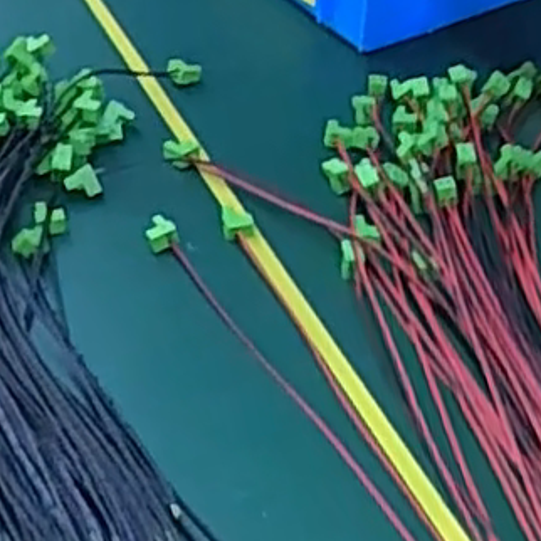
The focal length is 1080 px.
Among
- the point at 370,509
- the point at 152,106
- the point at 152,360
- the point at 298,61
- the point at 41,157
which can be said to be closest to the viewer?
the point at 370,509

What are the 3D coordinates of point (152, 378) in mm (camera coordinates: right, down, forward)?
(-57, 52, 531)

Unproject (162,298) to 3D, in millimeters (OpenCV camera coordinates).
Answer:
(-57, 14, 572)

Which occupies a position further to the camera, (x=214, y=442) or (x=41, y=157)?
(x=41, y=157)

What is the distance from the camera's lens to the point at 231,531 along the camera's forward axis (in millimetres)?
466

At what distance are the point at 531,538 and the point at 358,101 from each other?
31.4cm

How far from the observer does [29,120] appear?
0.625 m

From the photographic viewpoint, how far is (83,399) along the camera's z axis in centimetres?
50.9

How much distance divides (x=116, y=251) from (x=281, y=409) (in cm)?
13.4

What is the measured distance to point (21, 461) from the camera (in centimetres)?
47.6

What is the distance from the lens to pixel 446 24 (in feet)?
2.545

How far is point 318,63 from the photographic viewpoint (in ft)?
2.434

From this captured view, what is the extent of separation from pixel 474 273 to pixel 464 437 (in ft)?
0.356

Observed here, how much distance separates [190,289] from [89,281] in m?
0.054

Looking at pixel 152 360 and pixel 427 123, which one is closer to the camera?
pixel 152 360

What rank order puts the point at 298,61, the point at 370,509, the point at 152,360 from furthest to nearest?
the point at 298,61 > the point at 152,360 > the point at 370,509

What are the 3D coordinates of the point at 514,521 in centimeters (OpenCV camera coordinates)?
(10.8, 11.0, 48.0)

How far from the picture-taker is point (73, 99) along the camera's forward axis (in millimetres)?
635

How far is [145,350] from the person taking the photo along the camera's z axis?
0.545 m

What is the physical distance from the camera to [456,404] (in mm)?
525

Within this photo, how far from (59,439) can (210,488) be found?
71mm

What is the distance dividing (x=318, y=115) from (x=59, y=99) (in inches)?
6.35

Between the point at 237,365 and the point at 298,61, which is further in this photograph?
the point at 298,61
